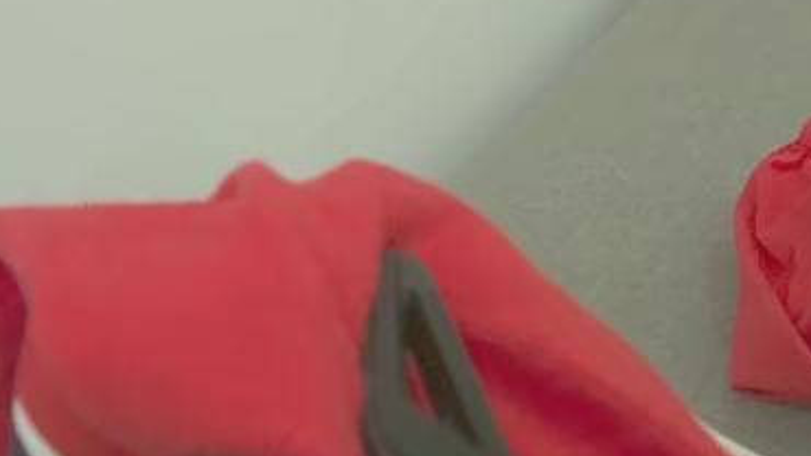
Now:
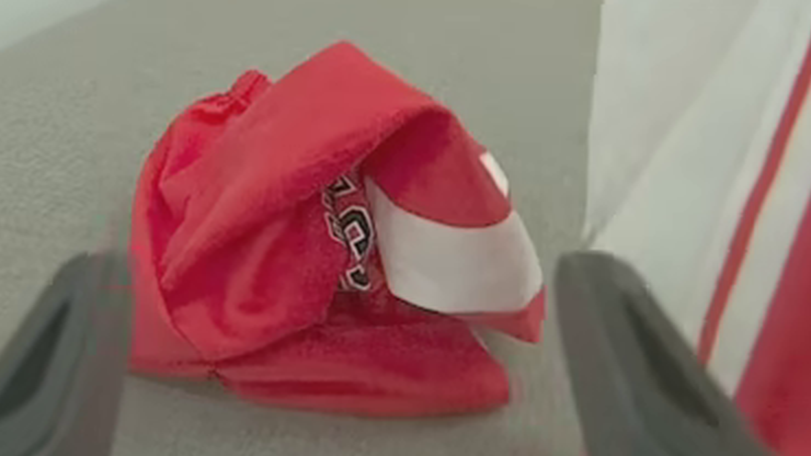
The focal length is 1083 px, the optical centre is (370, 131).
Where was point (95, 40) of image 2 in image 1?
[619, 82]
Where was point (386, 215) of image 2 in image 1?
out of view
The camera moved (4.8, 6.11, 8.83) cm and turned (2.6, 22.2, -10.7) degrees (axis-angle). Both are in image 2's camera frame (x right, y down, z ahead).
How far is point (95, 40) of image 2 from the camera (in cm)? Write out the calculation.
In image 1: (619, 82)
Lens distortion: small
With the camera's turn undone = (619, 82) rotated by (-2.6, -22.2, 10.7) degrees = (196, 139)
Disparity in x = 196 − 95 = 101 px
Pixels from centre = 196 − 370 = -174 px
Depth = (focal length × move right − pixels from centre × move ahead) / disparity = (1083 × 4.8 − (-174) × 8.83) / 101 = (5198.4 − (-1536.42)) / 101 = 6734.82 / 101 = 66.7 cm
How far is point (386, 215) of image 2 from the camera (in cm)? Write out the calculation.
In image 1: out of view, so can't triangulate
Estimated depth ≈ 35.8 cm
